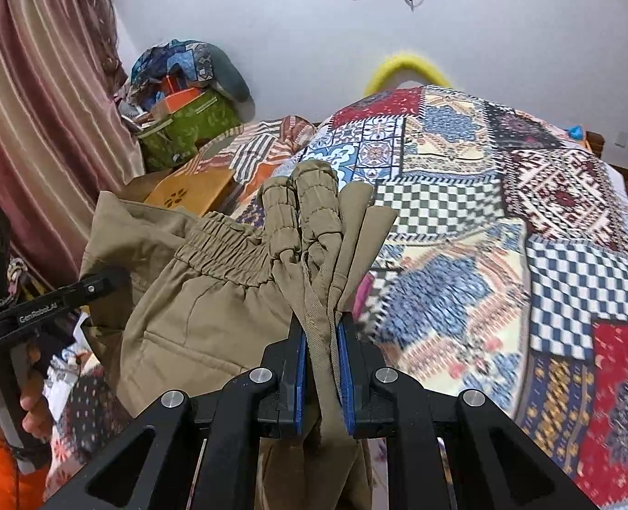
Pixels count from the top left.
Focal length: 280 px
Of the spot at pixel (470, 36) and the spot at pixel (459, 374), which sits deeper in the scene?
The spot at pixel (470, 36), by depth.

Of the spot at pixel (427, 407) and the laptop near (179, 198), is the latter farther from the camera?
I don't see a laptop.

For this image, determine the depth of the patchwork bed near (510, 233). Give it in centimetres.
That's 27 centimetres.

Which is closer: the spot at pixel (476, 324), the spot at pixel (287, 282)?
The spot at pixel (287, 282) is in front.

